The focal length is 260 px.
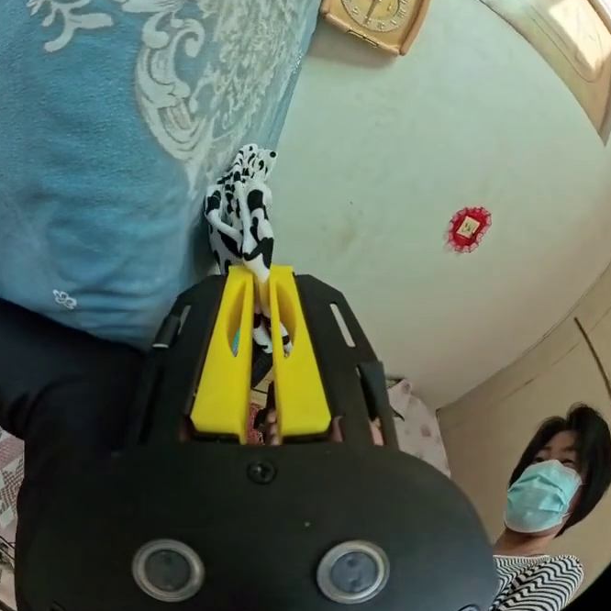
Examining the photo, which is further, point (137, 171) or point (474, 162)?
point (474, 162)

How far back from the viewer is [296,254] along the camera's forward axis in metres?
1.722

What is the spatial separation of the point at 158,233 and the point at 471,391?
12.870 feet

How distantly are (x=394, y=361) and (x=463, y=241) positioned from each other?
4.688ft

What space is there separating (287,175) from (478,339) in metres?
2.405

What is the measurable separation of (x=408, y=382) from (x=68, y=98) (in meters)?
3.258

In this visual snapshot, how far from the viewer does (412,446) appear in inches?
94.52

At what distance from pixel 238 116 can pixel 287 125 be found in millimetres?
1008

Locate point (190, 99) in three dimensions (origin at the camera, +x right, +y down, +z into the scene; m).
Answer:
(-0.082, -0.155, 0.143)

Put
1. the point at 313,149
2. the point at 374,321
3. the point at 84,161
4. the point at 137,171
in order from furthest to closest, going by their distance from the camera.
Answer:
the point at 374,321 → the point at 313,149 → the point at 137,171 → the point at 84,161

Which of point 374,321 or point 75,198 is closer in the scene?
point 75,198

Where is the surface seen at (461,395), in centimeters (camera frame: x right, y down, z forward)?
(219.5, 127.6, 322.9)

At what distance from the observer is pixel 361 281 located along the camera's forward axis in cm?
188.5

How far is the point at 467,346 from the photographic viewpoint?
244.9cm

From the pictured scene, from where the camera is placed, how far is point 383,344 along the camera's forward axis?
7.938 ft

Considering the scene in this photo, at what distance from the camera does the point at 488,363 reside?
2701 mm

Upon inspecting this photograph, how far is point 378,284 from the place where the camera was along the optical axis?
1.900m

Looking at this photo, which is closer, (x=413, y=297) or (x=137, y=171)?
(x=137, y=171)

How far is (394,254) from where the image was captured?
1.705 metres

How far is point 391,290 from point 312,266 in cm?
64.1

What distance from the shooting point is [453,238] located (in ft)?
5.232

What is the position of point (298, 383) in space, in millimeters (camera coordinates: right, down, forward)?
(-2, 23, 77)

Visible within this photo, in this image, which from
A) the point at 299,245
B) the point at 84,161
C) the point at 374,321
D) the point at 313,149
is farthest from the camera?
the point at 374,321
